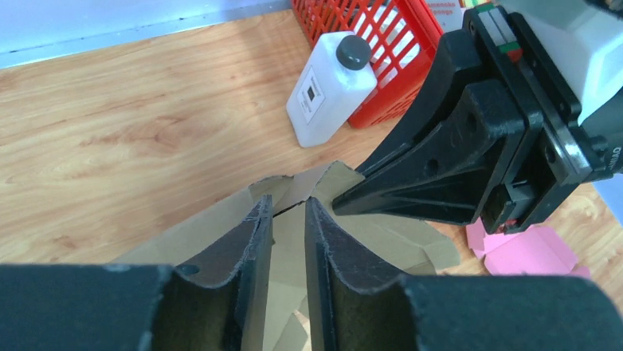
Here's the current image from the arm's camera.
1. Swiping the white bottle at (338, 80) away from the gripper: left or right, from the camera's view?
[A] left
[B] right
B
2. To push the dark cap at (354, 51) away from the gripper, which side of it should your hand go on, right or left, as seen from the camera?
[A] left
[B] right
A
